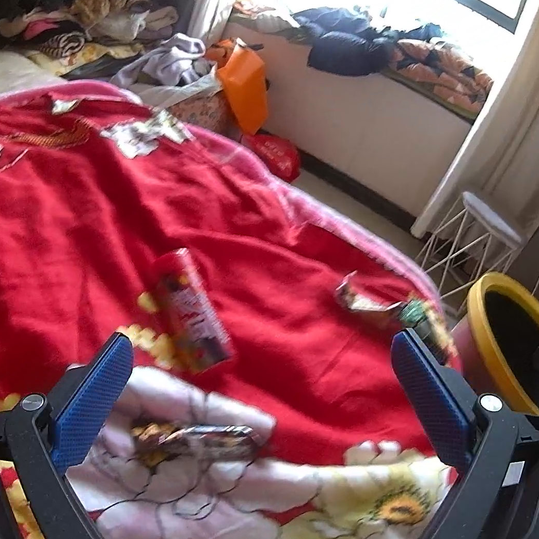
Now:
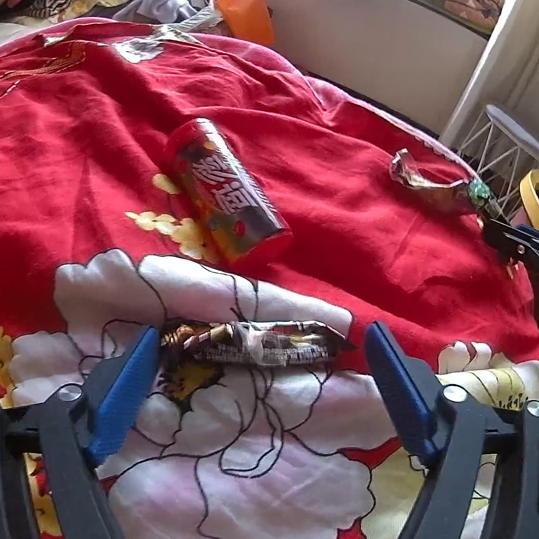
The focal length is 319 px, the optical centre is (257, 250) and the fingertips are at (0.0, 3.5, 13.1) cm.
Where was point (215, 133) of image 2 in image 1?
[189, 265]
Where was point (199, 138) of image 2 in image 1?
[176, 271]
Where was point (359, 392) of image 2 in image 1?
[273, 474]
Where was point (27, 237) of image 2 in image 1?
[41, 336]
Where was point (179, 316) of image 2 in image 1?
[151, 414]
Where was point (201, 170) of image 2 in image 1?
[175, 301]
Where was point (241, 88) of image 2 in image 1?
[219, 206]
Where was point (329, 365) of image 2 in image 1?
[251, 456]
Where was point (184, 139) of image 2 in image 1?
[164, 270]
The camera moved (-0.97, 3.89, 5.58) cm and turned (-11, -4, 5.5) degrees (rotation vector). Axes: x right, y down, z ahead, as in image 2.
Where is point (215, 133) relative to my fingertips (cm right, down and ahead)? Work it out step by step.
In image 1: (189, 265)
Lens distortion: too large to triangulate
Depth by eye ≈ 17.3 cm
Right of the camera ≈ -2.4 cm
Down from the camera ≈ -6.7 cm
Offset = (right, down, depth) − fingertips = (-2.4, -6.7, 17.3) − (0.0, 3.5, 13.1) = (-2.4, -10.2, 4.2) cm
Would closing now pinch that exact spot? no
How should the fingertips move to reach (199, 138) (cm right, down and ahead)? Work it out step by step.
In image 1: (176, 271)
Lens distortion: too large to triangulate
Depth by eye ≈ 16.9 cm
Right of the camera ≈ -3.2 cm
Down from the camera ≈ -6.3 cm
Offset = (right, down, depth) − fingertips = (-3.2, -6.3, 16.9) − (0.0, 3.5, 13.1) = (-3.2, -9.8, 3.8) cm
Would closing now pinch that exact spot? no
